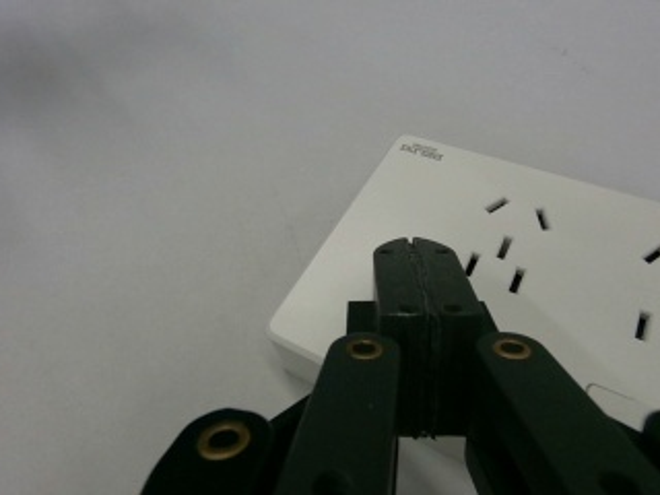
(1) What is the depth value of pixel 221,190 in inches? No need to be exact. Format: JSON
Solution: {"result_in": 7}
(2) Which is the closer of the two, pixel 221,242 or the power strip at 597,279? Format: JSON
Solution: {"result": "power strip at 597,279"}
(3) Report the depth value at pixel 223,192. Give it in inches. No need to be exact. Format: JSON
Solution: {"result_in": 7}
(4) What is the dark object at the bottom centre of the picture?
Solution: A robotic gripper
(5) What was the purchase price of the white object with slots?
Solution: The photo cannot show this.
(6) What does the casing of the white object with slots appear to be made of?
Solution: Plastic
